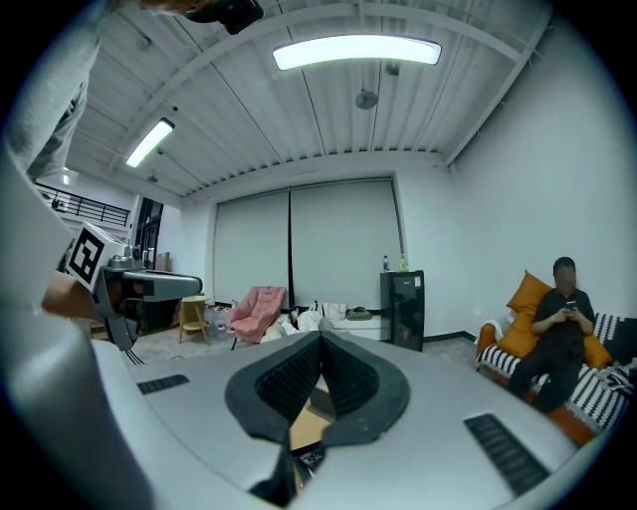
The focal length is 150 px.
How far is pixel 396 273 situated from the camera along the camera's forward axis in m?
1.45

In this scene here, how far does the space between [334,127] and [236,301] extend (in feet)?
10.35

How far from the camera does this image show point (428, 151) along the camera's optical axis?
73.63 inches

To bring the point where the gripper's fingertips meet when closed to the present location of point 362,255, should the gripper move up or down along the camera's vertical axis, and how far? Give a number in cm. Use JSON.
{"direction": "up", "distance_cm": 7.9}

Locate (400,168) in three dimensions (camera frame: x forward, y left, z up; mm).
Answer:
(1997, -1249, 1382)

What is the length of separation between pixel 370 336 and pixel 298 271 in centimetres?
144.2

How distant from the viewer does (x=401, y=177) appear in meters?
1.99

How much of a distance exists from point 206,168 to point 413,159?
3.50m

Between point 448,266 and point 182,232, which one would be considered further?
point 182,232

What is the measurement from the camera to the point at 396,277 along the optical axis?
1.45 metres

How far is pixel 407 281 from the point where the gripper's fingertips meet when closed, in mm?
1607

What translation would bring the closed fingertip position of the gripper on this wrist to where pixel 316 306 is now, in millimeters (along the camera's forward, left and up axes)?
(2048, 61, -669)

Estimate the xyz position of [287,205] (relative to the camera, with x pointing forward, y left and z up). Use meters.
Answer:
(2.506, 0.581, 0.895)

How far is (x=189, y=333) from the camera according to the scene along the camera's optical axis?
194.2 cm

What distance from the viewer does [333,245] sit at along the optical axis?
2290mm

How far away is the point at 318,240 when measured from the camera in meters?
2.34

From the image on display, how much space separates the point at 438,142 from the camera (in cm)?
162.9

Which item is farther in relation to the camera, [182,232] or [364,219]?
[182,232]

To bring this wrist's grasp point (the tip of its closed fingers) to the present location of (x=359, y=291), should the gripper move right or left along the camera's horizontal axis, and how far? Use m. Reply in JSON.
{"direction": "right", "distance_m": 0.580}

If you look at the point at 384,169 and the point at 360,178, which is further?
the point at 360,178

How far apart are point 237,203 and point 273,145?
1.42 metres

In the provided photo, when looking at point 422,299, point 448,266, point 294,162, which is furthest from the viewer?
point 294,162

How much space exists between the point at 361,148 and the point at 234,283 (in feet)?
10.44

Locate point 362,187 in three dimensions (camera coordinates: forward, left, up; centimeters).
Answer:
(229.6, -69.1, 114.1)

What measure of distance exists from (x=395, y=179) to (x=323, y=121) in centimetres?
134.9

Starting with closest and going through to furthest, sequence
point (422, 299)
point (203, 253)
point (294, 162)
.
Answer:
point (422, 299) < point (294, 162) < point (203, 253)

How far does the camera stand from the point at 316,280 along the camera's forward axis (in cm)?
229.6
